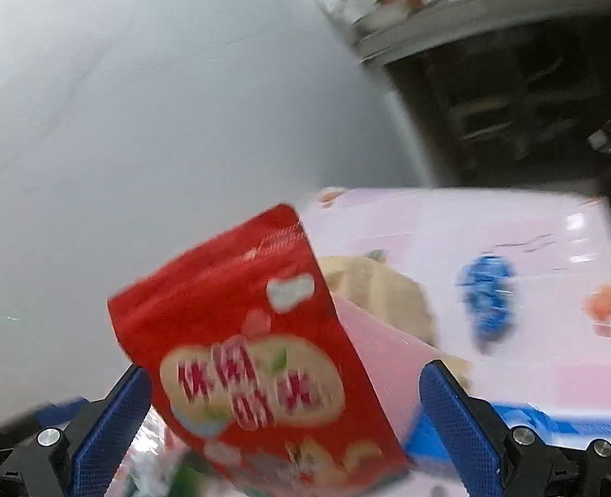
Who is nearer to the camera, the point at <560, 190> or the point at <88, 329>?
the point at <88, 329>
What's the spatial distance between the point at <301, 423> and the point at <95, 384>?
0.436 metres
closest to cam between the point at <48, 348> and the point at <228, 132>?
the point at <48, 348>
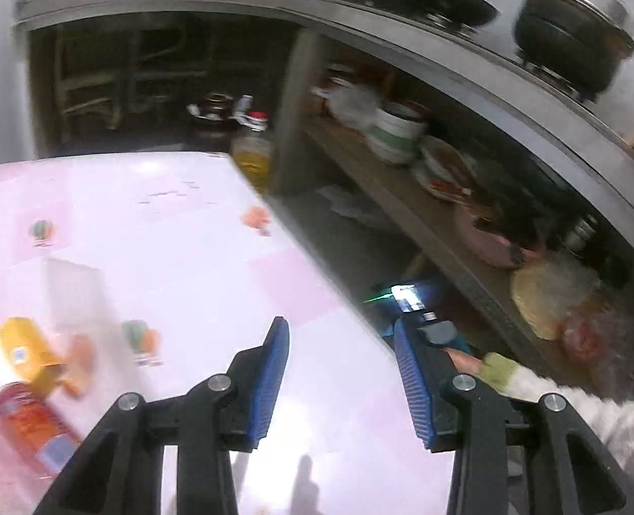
Who is nearer to the camera, the point at <220, 74> or the point at <544, 376>?
the point at <544, 376>
What's the spatial distance between the point at <302, 144> and the point at <370, 506>?
1.102 metres
closest to cam between the point at <193, 79> and the point at <286, 9>?
the point at <286, 9>
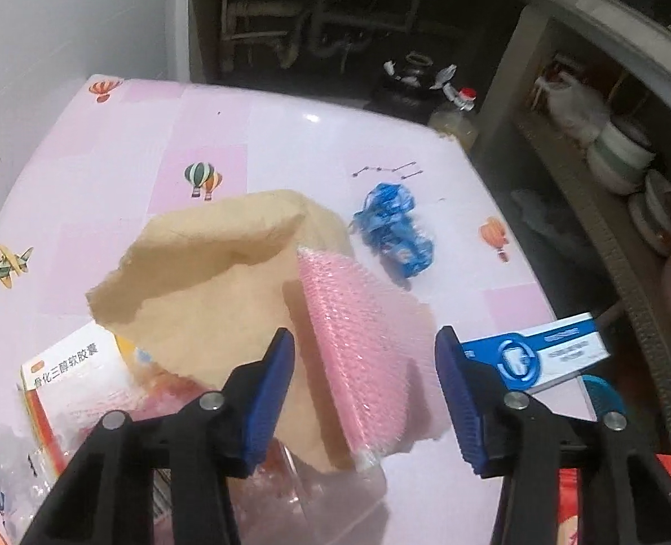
Who is nearer to the camera, the point at <533, 212> or the point at <162, 335>?
the point at <162, 335>
What's the spatial distance between the point at <472, 235> and the point at <533, 212>?
0.922 metres
closest to cam between the point at <560, 341> and the point at <247, 424>?
the point at <247, 424>
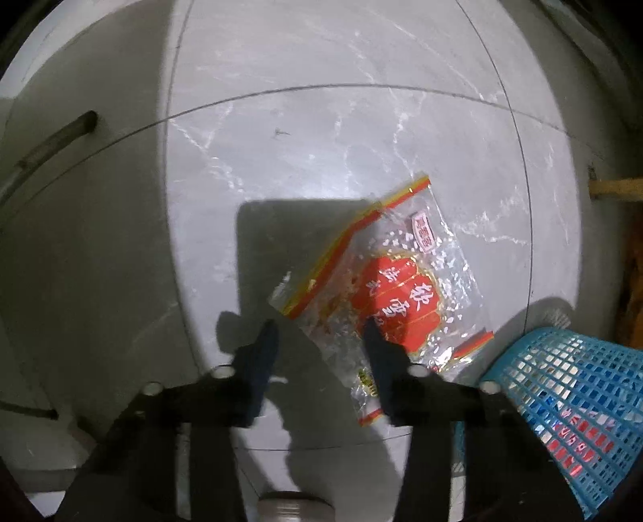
What's the spatial distance between the point at <369, 162> and the point at <264, 344>?
0.102 metres
closest to cam between the point at <264, 344> and the point at <368, 448>?
the point at <264, 344>
